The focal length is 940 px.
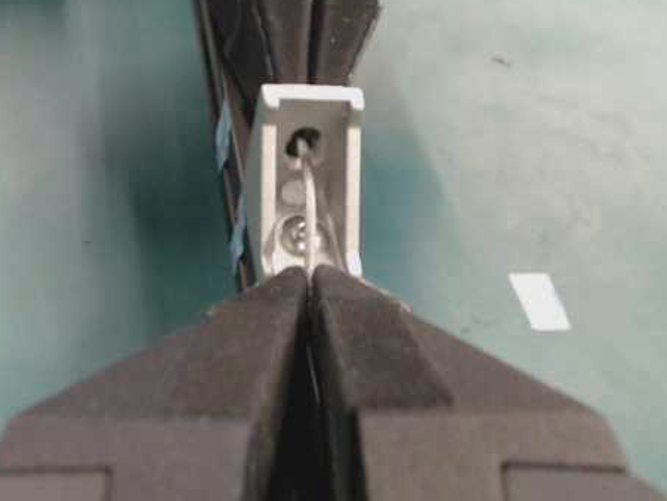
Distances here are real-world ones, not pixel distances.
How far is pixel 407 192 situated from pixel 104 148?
82mm

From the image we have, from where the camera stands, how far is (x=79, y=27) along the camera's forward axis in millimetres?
277

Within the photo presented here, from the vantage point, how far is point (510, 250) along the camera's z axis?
0.820 feet

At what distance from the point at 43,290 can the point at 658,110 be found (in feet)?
0.672

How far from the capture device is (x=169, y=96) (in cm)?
26.3

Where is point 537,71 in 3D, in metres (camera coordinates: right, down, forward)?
(0.066, -0.058, 0.311)

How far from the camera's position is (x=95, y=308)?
0.503 feet

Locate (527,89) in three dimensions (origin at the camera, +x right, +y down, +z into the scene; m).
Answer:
(0.061, -0.051, 0.303)

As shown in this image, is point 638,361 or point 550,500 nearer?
point 550,500

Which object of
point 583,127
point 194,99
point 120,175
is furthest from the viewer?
point 583,127

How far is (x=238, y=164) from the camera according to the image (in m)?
0.197

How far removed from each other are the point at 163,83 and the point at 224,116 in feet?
0.211

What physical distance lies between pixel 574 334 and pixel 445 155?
0.148m

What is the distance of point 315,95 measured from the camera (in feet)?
0.563

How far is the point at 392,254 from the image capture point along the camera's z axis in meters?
0.240

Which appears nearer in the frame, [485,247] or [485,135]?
[485,247]

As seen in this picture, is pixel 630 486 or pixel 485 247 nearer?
pixel 630 486

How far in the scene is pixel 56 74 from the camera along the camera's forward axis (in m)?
0.260

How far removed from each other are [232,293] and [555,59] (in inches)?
6.19

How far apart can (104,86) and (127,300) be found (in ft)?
0.256

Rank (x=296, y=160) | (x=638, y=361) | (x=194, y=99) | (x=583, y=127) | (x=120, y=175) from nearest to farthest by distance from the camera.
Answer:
1. (x=638, y=361)
2. (x=296, y=160)
3. (x=120, y=175)
4. (x=194, y=99)
5. (x=583, y=127)

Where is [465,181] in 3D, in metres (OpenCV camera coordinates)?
(0.037, -0.019, 0.266)

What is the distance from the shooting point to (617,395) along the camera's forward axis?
117 mm
